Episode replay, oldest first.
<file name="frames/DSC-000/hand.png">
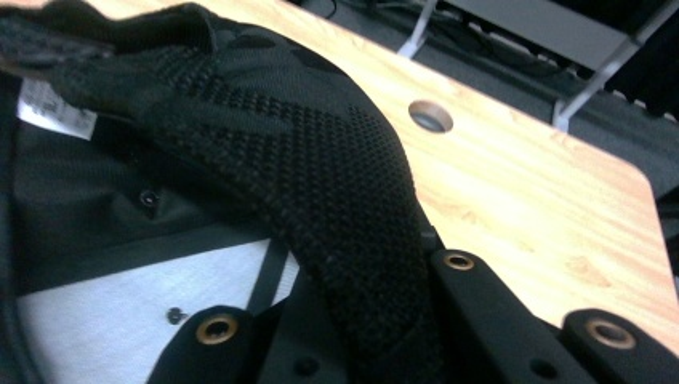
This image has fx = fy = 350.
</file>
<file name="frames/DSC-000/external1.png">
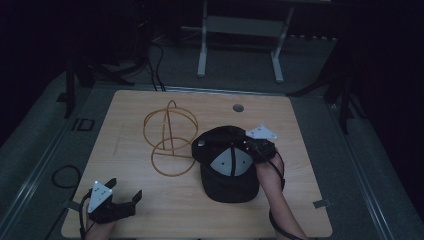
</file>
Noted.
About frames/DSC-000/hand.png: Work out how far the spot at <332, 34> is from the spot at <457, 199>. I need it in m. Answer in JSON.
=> {"estimate_m": 0.250}
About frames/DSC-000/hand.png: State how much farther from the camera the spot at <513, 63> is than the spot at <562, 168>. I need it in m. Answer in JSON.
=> {"estimate_m": 1.435}
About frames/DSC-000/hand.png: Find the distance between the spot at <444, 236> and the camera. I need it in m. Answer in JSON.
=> {"estimate_m": 0.273}
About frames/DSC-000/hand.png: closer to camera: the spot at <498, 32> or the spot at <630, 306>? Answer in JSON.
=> {"estimate": "spot at <630, 306>"}
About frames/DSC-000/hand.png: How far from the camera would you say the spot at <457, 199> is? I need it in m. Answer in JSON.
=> {"estimate_m": 0.300}
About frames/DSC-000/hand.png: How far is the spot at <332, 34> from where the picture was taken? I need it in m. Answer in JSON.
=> {"estimate_m": 0.412}
